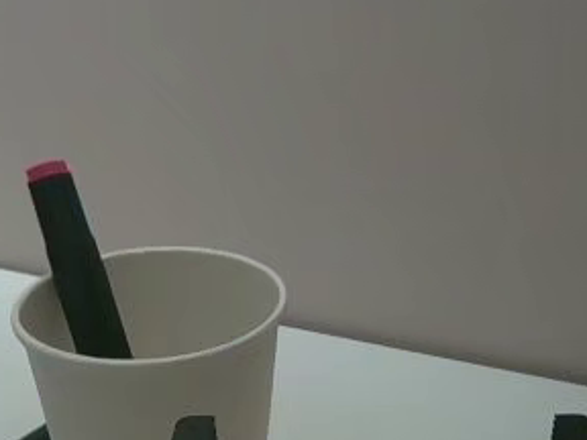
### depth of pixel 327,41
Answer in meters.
~0.423 meters

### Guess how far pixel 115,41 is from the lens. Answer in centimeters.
~47.6 centimeters

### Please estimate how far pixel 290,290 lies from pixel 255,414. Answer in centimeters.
~22.9 centimeters

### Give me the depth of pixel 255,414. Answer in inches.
~10.1 inches

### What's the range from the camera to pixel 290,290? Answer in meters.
~0.484 meters

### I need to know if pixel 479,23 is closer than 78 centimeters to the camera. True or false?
true

